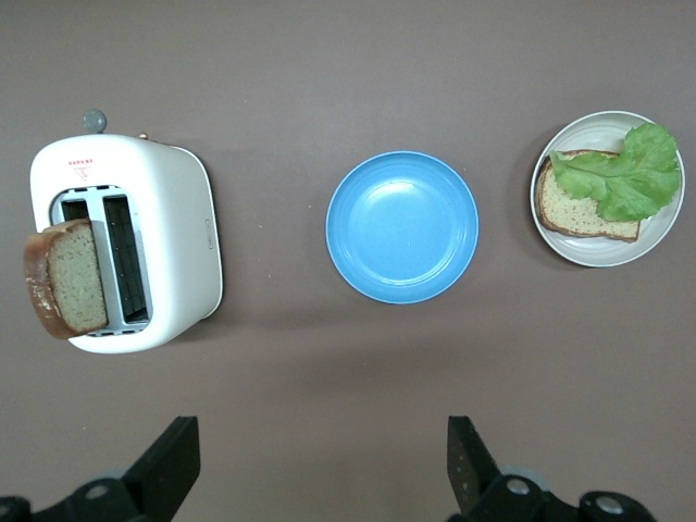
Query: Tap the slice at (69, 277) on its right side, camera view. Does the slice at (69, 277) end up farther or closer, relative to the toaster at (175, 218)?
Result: farther
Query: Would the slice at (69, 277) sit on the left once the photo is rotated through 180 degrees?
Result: no
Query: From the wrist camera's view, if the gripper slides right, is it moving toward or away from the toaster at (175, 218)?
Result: away from
